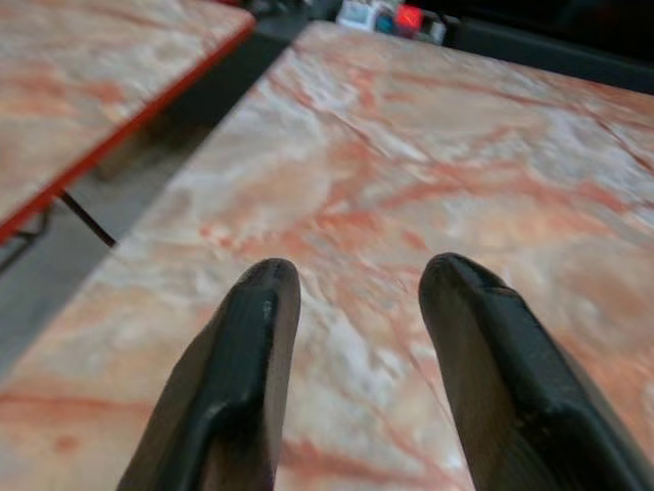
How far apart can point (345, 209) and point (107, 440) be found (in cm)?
25.6

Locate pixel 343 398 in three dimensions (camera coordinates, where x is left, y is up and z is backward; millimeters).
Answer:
(-9, -100, -273)

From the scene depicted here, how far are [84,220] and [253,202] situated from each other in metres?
0.68

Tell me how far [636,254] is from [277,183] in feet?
1.16

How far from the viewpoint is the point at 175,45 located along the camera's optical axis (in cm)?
59.6

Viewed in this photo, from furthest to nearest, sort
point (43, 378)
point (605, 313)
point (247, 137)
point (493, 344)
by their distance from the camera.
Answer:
1. point (247, 137)
2. point (605, 313)
3. point (43, 378)
4. point (493, 344)

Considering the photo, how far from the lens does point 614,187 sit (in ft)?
1.55

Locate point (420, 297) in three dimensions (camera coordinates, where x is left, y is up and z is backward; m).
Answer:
(-0.024, -0.013, -0.109)

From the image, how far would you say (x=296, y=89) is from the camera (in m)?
0.54

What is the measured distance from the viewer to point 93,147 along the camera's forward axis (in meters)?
0.41

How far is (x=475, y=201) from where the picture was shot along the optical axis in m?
0.42

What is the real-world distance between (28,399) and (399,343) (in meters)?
0.24

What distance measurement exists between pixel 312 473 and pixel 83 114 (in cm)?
43.1

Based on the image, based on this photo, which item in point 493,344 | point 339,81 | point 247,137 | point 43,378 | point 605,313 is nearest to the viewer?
point 493,344

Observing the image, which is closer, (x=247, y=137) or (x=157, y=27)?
(x=247, y=137)

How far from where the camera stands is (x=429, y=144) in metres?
0.48

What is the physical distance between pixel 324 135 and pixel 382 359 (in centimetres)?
27.6

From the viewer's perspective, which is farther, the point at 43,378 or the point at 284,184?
the point at 284,184

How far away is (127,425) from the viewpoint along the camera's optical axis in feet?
0.80

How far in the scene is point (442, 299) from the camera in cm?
9.0

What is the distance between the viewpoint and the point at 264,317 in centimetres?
6.9

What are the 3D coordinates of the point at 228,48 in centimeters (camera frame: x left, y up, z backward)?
(15.9, 30.9, -64.2)

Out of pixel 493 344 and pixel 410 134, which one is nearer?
pixel 493 344
